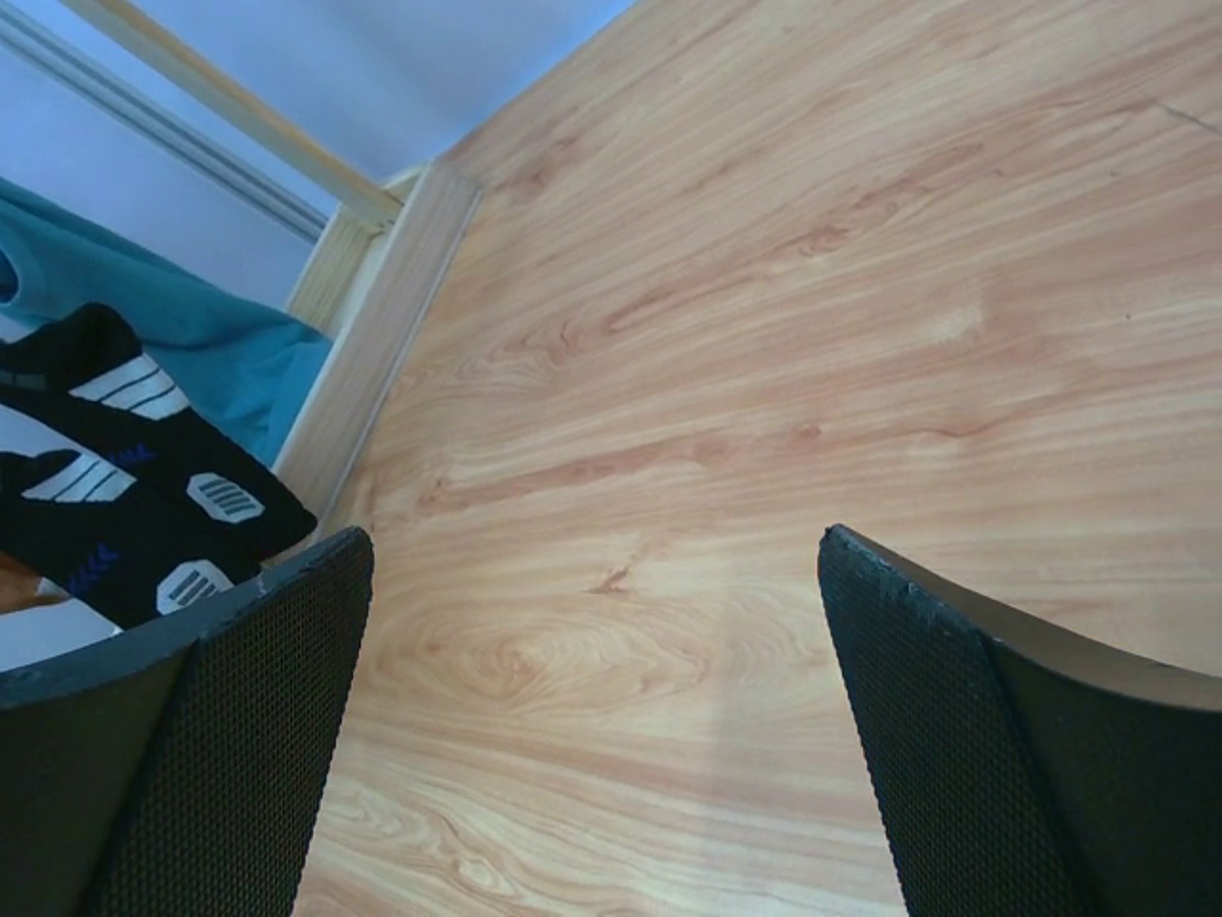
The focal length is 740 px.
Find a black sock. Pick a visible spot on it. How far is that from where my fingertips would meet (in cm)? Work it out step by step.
Where the fingertips would meet: pixel (597, 556), depth ≈ 14.9 cm
Black sock: pixel (121, 549), depth ≈ 46.1 cm
Ahead = object depth − fingertip depth = 46.1 − 14.9 = 31.2 cm
Right of the fingertips ≈ -30.2 cm
Down from the fingertips ≈ 3.9 cm
Straight-line distance = √(ahead² + right² + down²) = √(31.2² + (-30.2)² + 3.9²) = 43.6 cm
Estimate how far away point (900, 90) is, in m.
0.337
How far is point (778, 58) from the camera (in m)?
0.419
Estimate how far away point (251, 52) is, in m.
0.738
